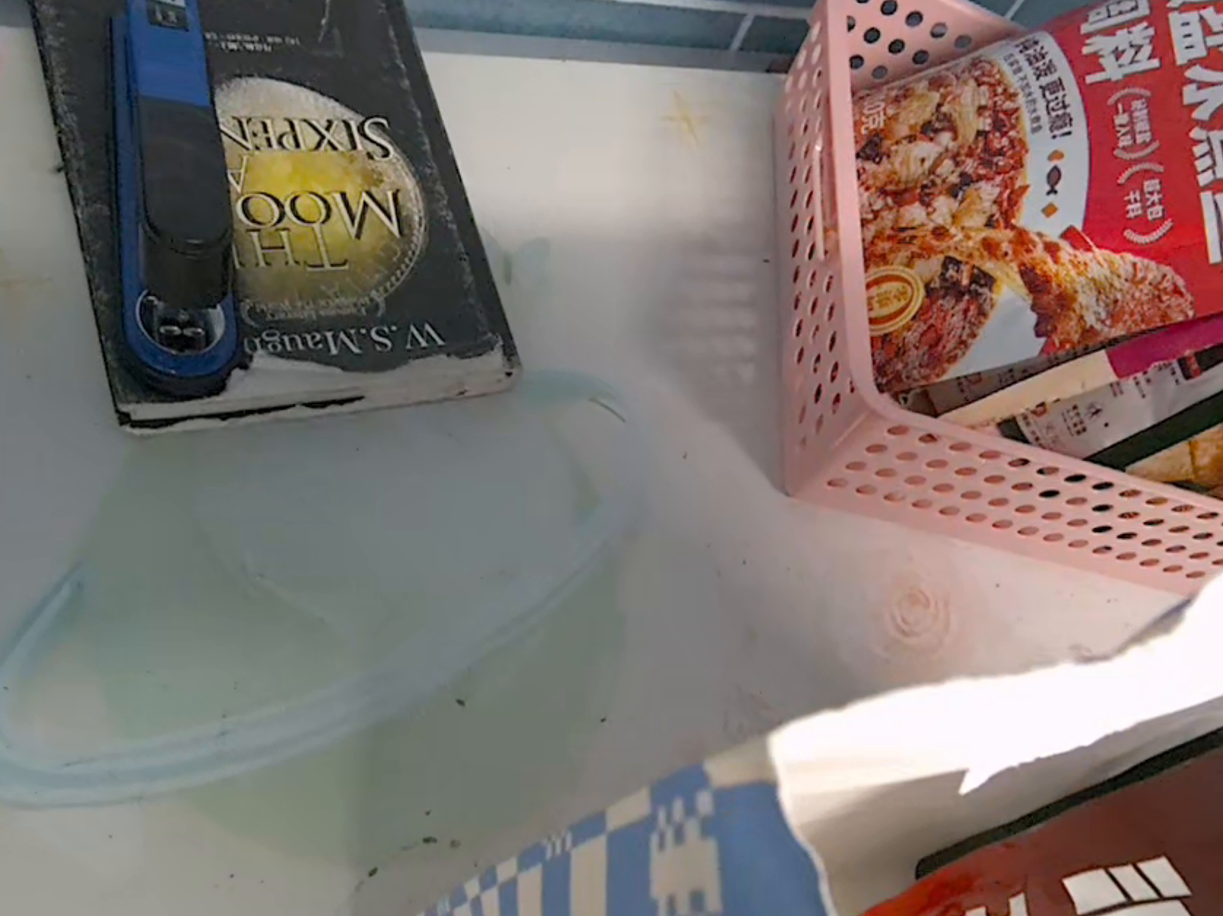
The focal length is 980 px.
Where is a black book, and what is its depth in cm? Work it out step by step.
Position in the image: (372, 308)
Endpoints: (69, 188), (436, 113)
Span in the image = sqrt((436 - 69)^2 + (188 - 113)^2) = 375 px
True span ≈ 14.8 cm
Depth = focal length * true span / span in the image = 980 * 14.8 / 375 = 38.7 cm
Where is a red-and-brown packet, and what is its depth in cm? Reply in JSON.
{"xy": [1200, 149], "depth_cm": 39.0}
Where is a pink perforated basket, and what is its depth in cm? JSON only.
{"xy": [898, 466], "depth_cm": 42.1}
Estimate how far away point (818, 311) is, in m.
0.44
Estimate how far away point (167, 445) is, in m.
0.35
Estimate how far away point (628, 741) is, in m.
0.38
